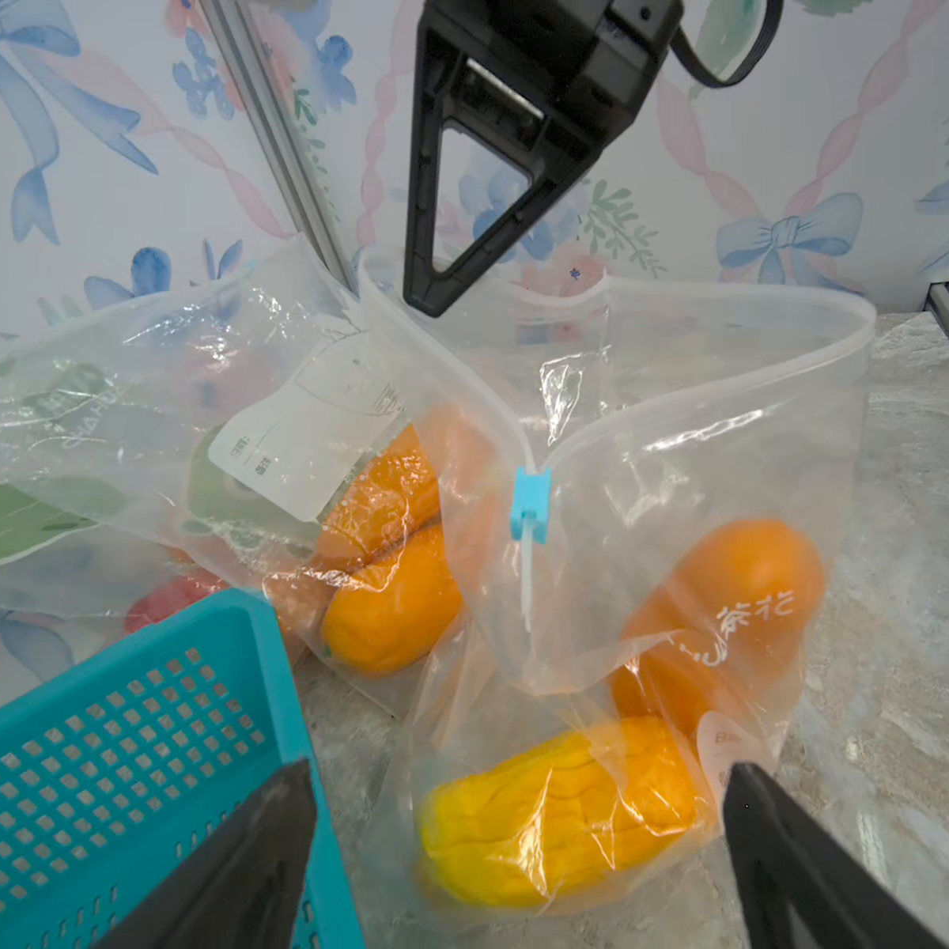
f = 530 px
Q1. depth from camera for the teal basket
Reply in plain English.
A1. The teal basket sits about 28.9 cm away.

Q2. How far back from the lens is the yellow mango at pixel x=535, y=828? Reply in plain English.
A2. The depth is 21.1 cm.

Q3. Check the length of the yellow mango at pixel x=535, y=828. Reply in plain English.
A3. Probably 11.8 cm.

